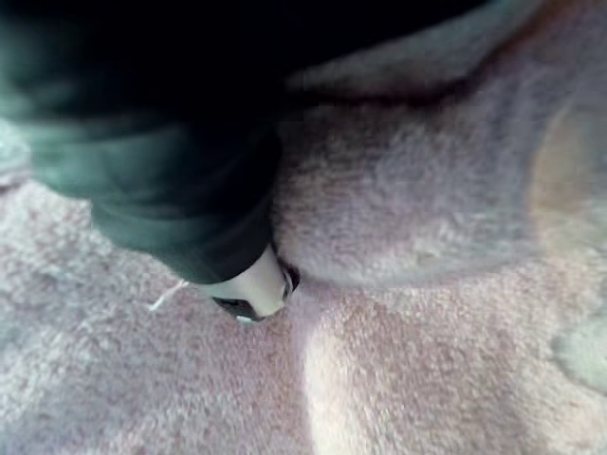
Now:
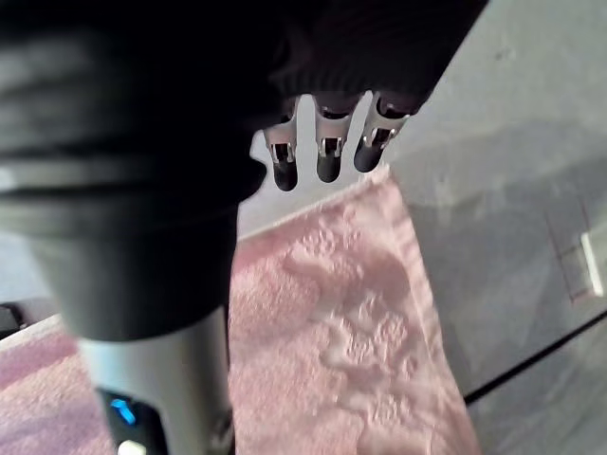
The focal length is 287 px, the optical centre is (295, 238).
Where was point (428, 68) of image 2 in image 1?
on the gripper
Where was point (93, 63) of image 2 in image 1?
on the gripper
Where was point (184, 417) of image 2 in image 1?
moved
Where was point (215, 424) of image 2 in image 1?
on the gripper
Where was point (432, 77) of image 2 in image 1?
on the gripper
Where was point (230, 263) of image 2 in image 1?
on the gripper
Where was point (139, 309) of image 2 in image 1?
on the gripper
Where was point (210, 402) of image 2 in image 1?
on the gripper
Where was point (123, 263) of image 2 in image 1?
on the gripper
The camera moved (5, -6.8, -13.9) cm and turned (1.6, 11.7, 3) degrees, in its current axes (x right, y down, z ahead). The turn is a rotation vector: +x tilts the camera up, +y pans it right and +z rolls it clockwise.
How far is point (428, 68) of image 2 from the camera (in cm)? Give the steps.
Match in image 1: it moves with the camera, so can't triangulate
Depth by eye ≈ 7.8 cm
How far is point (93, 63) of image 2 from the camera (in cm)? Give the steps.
Match in image 1: it moves with the camera, so can't triangulate
Depth by eye ≈ 3.8 cm
